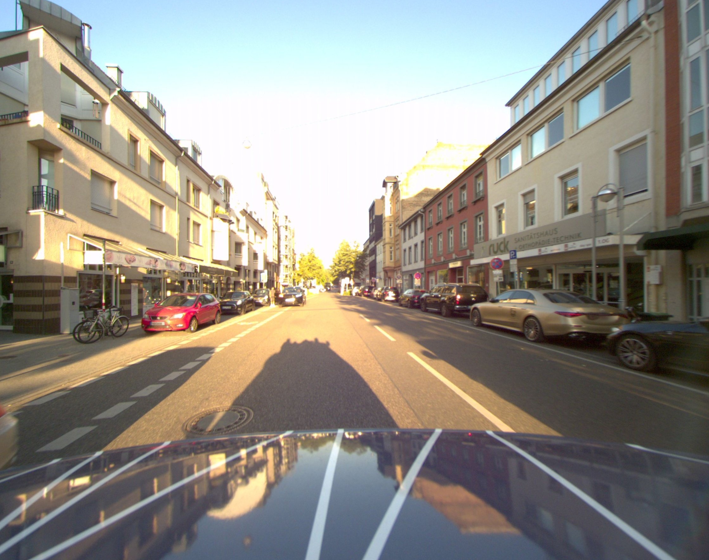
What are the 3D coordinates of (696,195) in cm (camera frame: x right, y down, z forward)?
(980, -241, 882)

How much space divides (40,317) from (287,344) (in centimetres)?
885

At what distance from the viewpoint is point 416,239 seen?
33.6m

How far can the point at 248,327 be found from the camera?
12.4 m

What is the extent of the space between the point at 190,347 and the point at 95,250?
5.80 m

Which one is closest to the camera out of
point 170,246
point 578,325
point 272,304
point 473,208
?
point 578,325

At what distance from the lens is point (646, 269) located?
9616mm

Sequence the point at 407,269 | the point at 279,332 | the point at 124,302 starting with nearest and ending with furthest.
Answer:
the point at 279,332 < the point at 124,302 < the point at 407,269

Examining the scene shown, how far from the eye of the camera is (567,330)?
23.5ft

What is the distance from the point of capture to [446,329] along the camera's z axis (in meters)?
10.9

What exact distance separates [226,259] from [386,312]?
15.6m

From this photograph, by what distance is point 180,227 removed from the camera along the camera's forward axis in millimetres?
18636

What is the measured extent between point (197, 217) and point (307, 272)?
31097 mm

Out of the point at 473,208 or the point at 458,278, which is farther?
the point at 458,278

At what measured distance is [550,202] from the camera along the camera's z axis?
45.0 feet

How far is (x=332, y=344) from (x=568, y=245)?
11.2 meters

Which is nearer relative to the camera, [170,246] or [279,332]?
[279,332]

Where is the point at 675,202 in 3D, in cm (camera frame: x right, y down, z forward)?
(933, -223, 889)

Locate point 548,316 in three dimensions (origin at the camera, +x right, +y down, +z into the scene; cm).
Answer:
(500, 96, 771)

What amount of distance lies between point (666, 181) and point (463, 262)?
13.2 m

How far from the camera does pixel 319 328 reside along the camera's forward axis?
11.2 metres

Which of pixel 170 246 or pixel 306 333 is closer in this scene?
pixel 306 333

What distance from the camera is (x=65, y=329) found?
955 cm
